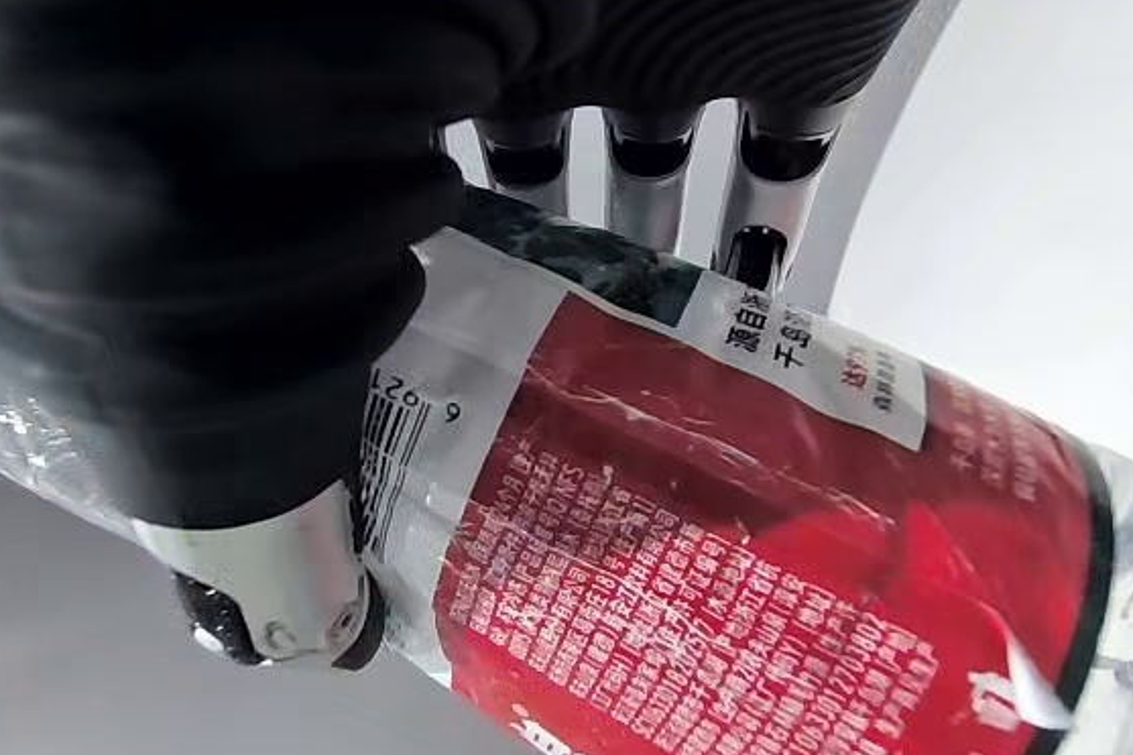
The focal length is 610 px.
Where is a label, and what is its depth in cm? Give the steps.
Location: (778, 595)
Opposite edges: (483, 459), (1062, 723)
Span in the image = sqrt((1062 - 483)^2 + (723 - 459)^2) = 636 px
Real span ≈ 7.3 cm
Depth = focal length * real span / span in the image = 610 * 7.3 / 636 = 7.0 cm
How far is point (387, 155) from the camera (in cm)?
5.0
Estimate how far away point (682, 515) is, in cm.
7.4
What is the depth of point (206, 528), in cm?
6.5
